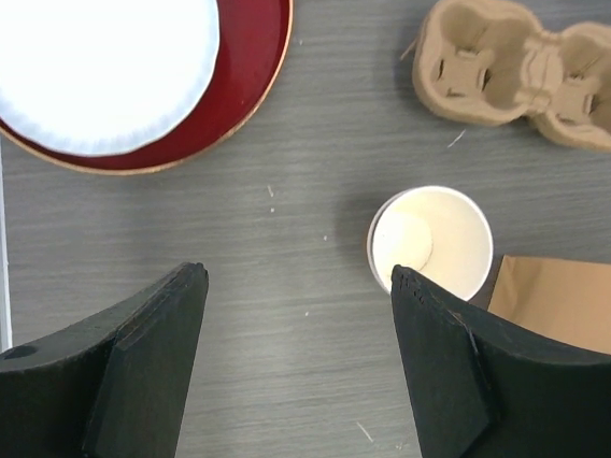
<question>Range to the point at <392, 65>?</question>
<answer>about 0.401 m</answer>
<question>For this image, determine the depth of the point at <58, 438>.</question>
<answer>about 0.063 m</answer>
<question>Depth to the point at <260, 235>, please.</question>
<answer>about 0.395 m</answer>
